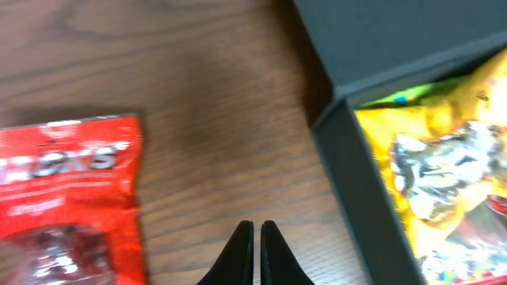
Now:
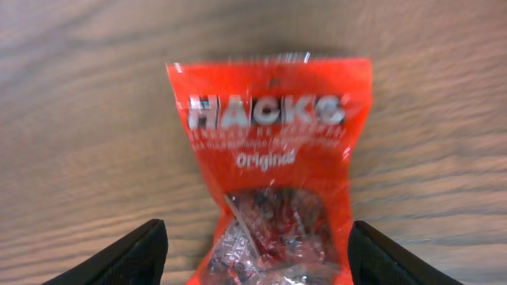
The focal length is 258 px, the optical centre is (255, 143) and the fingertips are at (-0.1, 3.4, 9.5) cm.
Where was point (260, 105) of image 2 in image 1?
[41, 162]
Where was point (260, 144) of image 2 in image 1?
[36, 194]
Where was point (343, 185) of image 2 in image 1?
[124, 213]
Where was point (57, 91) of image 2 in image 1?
out of view
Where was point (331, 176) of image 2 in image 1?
[106, 209]
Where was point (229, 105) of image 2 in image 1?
[12, 165]
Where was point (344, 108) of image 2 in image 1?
[115, 156]
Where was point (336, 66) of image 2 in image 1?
[104, 126]
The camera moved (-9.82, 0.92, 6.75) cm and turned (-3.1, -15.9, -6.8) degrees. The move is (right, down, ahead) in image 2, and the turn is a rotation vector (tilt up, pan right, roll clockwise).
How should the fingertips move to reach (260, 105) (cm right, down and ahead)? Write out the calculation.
Match in image 1: (41, 162)
Lens distortion: small
With the camera's turn undone = (41, 162) rotated by (3.1, 15.9, 6.8) degrees = (141, 128)
Disparity in x = 141 - 260 = -119 px
Pixels from centre = 141 - 255 = -114 px
Depth = (focal length * move right - pixels from centre * move ahead) / disparity = (258 * (-9.82) - (-114) * 6.75) / (-119) = (-2533.56 - (-769.5)) / (-119) = -1764.06 / (-119) = 14.8 cm
Right of the camera = (x - centre x) * depth / focal length = (260 - 255) * 14.8 / 258 = 0.3 cm
Down from the camera = (y - centre y) * depth / focal length = (105 - 143) * 14.8 / 258 = -2.2 cm
From the fingertips = (right, down, depth) - fingertips = (0.3, -2.2, 14.8) - (-0.1, 3.4, 9.5) = (0.4, -5.6, 5.3) cm
Between the fingers? no
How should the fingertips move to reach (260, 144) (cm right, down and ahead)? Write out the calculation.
Match in image 1: (36, 194)
Lens distortion: small
With the camera's turn undone = (36, 194) rotated by (3.1, 15.9, 6.8) degrees = (136, 154)
Disparity in x = 136 - 260 = -124 px
Pixels from centre = 136 - 255 = -119 px
Depth = (focal length * move right - pixels from centre * move ahead) / disparity = (258 * (-9.82) - (-119) * 6.75) / (-124) = (-2533.56 - (-803.25)) / (-124) = -1730.31 / (-124) = 14.0 cm
Right of the camera = (x - centre x) * depth / focal length = (260 - 255) * 14.0 / 258 = 0.3 cm
Down from the camera = (y - centre y) * depth / focal length = (144 - 143) * 14.0 / 258 = 0.1 cm
From the fingertips = (right, down, depth) - fingertips = (0.3, 0.1, 14.0) - (-0.1, 3.4, 9.5) = (0.4, -3.3, 4.5) cm
Between the fingers? no
